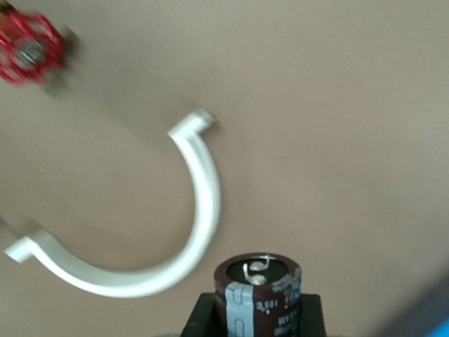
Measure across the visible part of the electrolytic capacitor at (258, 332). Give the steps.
Physical size ~ 2.5 cm
Edge pixels: (223, 332), (299, 332)
Apparent size = 299 - 223 = 76 px
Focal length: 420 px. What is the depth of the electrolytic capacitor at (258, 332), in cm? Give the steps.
Distance from the camera = focal length * physical size / apparent size = 420 * 2.5 / 76 = 13.8 cm
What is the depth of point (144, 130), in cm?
32.0
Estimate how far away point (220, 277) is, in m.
0.138
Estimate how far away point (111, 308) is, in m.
0.364
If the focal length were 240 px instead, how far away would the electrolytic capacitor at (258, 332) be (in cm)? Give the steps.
Distance from the camera = focal length * physical size / apparent size = 240 * 2.5 / 76 = 7.9 cm
